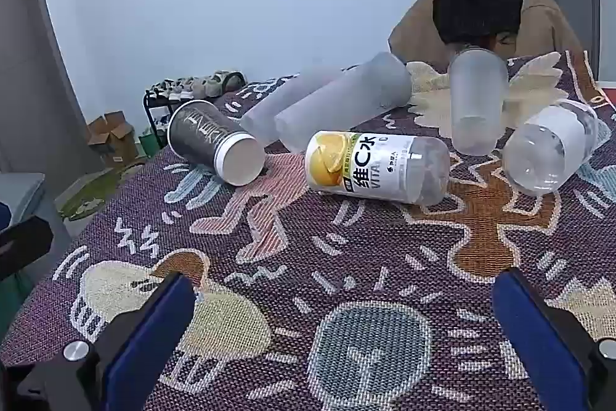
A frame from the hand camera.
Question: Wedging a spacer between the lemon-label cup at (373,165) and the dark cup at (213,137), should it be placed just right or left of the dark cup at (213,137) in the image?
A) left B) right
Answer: B)

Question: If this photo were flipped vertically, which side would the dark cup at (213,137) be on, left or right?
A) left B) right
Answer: A)

